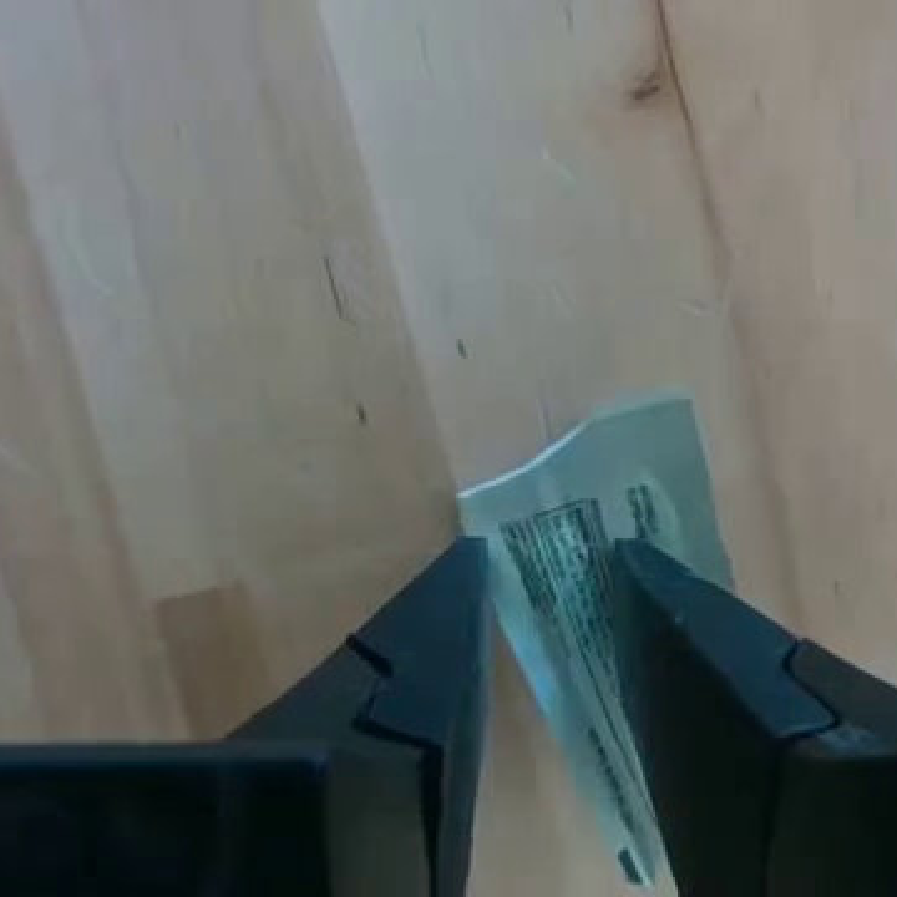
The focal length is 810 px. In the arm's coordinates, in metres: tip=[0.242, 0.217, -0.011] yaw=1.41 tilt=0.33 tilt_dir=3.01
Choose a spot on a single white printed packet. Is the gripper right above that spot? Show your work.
Single white printed packet: pixel (601, 539)
Spot straight below the gripper: (571, 580)
Error right in the image ≈ 0.004 m
Error up in the image ≈ 0.006 m
Image right, in the arm's axes = (cos(yaw), sin(yaw)) = (cos(1.41), sin(1.41)) = (0.160, 0.987)
Image up, in the arm's axes = (-sin(yaw), cos(yaw)) = (-0.987, 0.160)
Move = error right × image right + error up × image up = 0.004 × (0.160, 0.987) + 0.006 × (-0.987, 0.160) = (-0.005, 0.005) m
Goal = tip + move = (0.242, 0.217) + (-0.005, 0.005) = (0.237, 0.222) m
Distance to move = √((-0.005)² + 0.005²) = 0.007 m
Lined up (within 0.02 m)? 0.007 < 0.02, so yes
